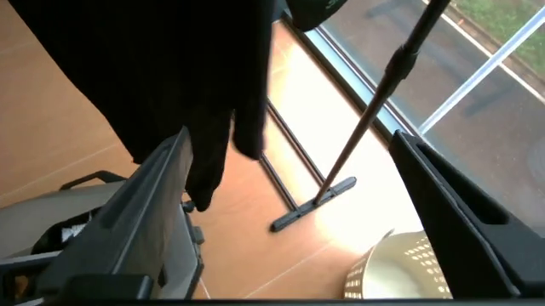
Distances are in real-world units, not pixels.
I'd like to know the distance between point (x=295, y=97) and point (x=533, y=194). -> 91.8 cm
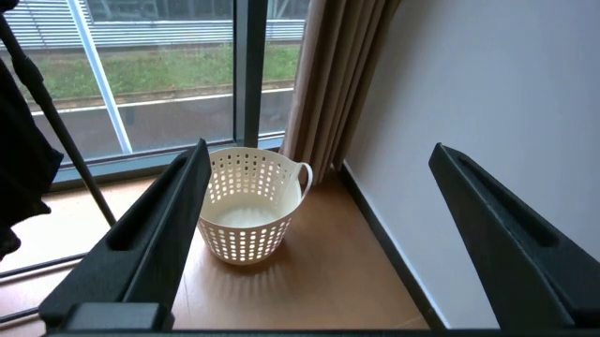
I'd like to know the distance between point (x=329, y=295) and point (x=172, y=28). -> 115.2 cm
